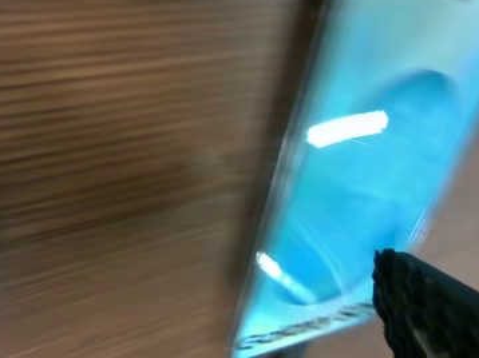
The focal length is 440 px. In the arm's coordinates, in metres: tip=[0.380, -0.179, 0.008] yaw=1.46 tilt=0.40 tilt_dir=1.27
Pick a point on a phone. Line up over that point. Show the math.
Phone: at (426, 30)
Where the gripper would land: (146, 211)
Gap right in the picture ≈ 0.073 m
Gap up in the picture ≈ 0.042 m
Picture right, in the arm's axes = (cos(yaw), sin(yaw)) = (cos(1.46), sin(1.46)) = (0.111, 0.994)
Picture up, in the arm's axes = (-sin(yaw), cos(yaw)) = (-0.994, 0.111)
Move = gap right * picture right + gap up * picture up = 0.073 * (0.111, 0.994) + 0.042 * (-0.994, 0.111) = (-0.034, 0.077) m
Goal = tip + move = (0.380, -0.179) + (-0.034, 0.077) = (0.346, -0.102) m
Distance to move = sqrt((-0.034)^2 + 0.077^2) = 0.084 m
Lined up before moving (within 0.02 m)? 0.084 >= 0.02, so no
